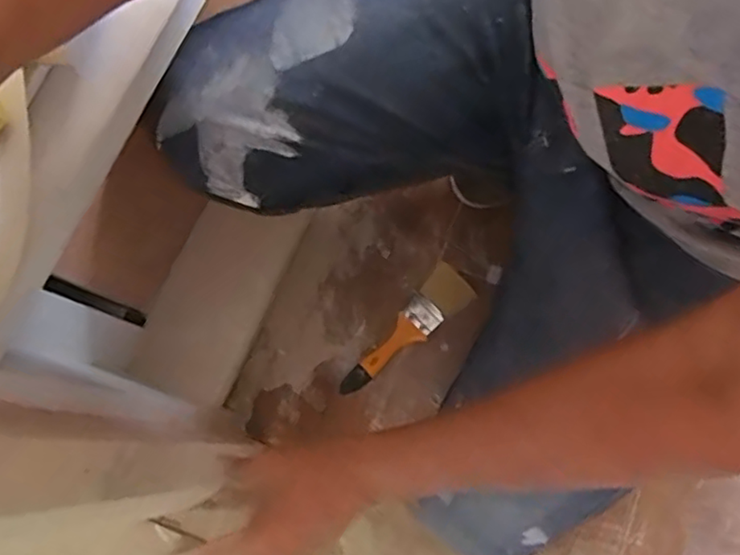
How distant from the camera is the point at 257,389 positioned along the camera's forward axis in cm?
74.0

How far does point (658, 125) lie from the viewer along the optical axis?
0.325m

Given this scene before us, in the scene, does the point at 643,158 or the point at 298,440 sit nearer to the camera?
the point at 643,158

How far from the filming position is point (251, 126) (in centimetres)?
46.9

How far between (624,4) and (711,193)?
0.120 m

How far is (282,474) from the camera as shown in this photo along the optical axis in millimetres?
443

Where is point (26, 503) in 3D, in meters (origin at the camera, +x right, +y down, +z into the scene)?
(-0.178, 0.118, 0.343)

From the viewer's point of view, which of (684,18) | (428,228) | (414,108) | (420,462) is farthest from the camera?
(428,228)

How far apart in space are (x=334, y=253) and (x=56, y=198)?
45.6cm

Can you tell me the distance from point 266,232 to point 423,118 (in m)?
0.267

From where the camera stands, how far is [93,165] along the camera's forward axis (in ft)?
1.158

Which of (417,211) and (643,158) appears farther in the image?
(417,211)

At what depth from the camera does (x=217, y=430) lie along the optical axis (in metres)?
0.640

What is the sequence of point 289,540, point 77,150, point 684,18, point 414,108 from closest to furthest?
point 684,18 < point 77,150 < point 289,540 < point 414,108

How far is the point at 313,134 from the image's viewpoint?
473mm

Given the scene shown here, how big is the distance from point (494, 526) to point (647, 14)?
1.398 feet

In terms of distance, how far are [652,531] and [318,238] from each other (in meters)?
0.508

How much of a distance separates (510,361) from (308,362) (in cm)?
31.8

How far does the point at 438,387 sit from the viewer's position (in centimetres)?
70.1

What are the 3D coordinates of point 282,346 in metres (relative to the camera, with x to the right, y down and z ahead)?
(-0.102, 0.082, 0.749)

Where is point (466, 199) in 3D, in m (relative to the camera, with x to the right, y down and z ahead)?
(0.120, -0.096, 0.747)

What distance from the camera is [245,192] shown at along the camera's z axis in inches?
20.16
